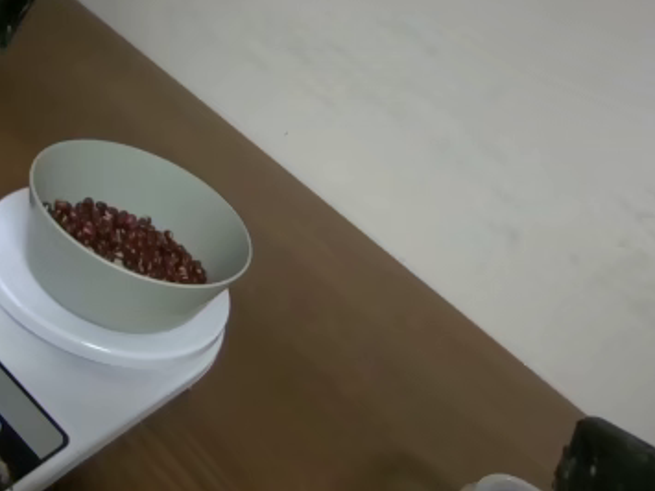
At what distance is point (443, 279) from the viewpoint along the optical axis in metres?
0.651

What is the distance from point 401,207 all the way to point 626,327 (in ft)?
0.797

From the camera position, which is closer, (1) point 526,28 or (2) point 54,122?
(2) point 54,122

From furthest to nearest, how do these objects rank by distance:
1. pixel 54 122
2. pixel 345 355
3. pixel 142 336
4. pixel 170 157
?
1. pixel 170 157
2. pixel 54 122
3. pixel 345 355
4. pixel 142 336

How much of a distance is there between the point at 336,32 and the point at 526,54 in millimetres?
198

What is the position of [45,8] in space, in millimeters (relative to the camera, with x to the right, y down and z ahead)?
(-343, -288, 691)

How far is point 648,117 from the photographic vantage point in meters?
0.541

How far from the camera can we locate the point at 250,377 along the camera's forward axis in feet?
1.249

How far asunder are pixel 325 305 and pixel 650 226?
0.305 m

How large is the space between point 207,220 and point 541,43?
0.383m

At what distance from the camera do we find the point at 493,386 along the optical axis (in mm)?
555

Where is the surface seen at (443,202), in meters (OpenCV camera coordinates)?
(0.120, -0.046, 0.633)

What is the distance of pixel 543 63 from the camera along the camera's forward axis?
567 millimetres

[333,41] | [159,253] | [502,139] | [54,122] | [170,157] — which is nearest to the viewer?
[159,253]

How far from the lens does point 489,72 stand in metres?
0.589

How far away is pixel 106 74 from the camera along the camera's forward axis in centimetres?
63.2

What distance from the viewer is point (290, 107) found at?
0.685m

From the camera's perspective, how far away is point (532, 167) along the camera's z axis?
1.940 feet

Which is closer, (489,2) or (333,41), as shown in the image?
(489,2)

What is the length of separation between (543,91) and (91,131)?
1.371ft

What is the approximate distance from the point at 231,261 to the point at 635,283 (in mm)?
417

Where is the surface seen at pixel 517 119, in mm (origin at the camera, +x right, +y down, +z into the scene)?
(182, -122, 588)

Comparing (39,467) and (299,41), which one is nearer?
(39,467)
